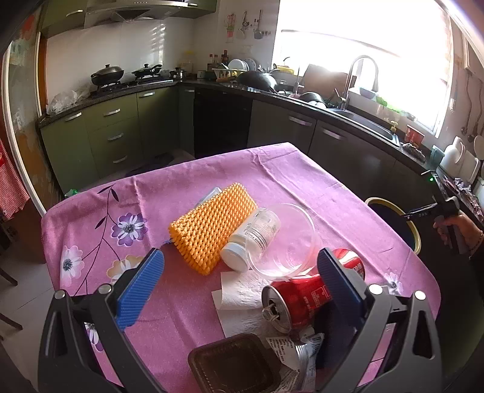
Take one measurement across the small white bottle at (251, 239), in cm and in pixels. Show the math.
Physical span ≈ 4.1 cm
Edge pixels: (237, 227), (263, 250)
Apparent span = √((263 − 237)² + (250 − 227)²) = 35 px
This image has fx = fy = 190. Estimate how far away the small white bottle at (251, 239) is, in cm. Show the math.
Depth = focal length × physical span ÷ apparent span = 190 × 4.1 ÷ 35 = 22.3 cm
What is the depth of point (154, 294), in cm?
18.0
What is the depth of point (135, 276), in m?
0.075
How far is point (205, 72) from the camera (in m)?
1.501
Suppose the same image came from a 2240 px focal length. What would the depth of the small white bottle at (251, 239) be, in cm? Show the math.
Depth = focal length × physical span ÷ apparent span = 2240 × 4.1 ÷ 35 = 262.4 cm
